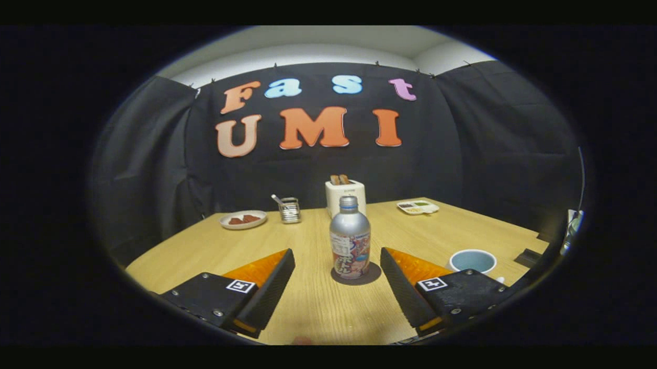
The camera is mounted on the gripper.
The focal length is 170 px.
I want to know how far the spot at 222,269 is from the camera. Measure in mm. 260 mm
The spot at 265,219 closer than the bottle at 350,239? no
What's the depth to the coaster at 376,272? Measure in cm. 25.0 cm
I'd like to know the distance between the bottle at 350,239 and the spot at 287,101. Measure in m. 0.764 m
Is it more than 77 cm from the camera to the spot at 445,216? no
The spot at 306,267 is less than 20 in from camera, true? yes
